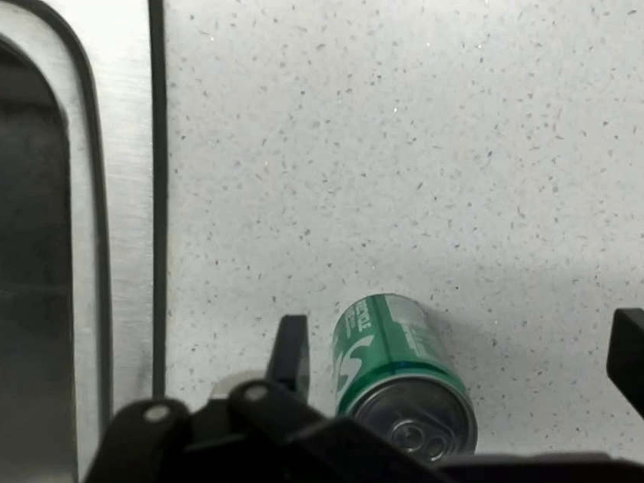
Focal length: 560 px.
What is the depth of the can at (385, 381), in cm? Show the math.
True span ≈ 4.7 cm
Endpoints: (336, 391), (453, 368)
Span in the image = sqrt((453 - 336)^2 + (391 - 368)^2) = 119 px
Depth = focal length * true span / span in the image = 560 * 4.7 / 119 = 22.1 cm
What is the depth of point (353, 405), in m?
0.211
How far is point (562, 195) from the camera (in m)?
0.304
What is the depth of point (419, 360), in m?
0.215
